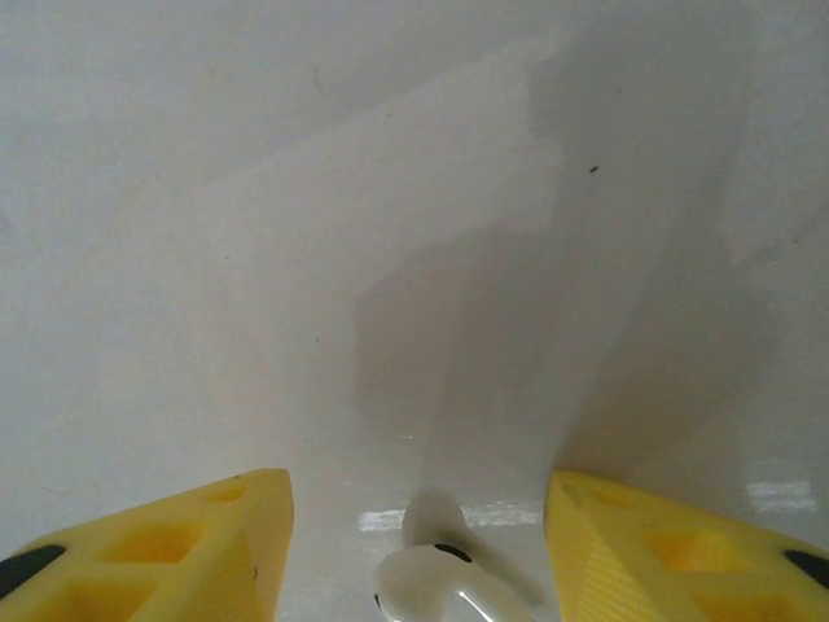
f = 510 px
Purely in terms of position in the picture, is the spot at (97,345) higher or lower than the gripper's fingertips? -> higher
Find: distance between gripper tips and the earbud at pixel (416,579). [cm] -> roughly 1.7 centimetres
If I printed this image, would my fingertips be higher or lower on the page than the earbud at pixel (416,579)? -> higher
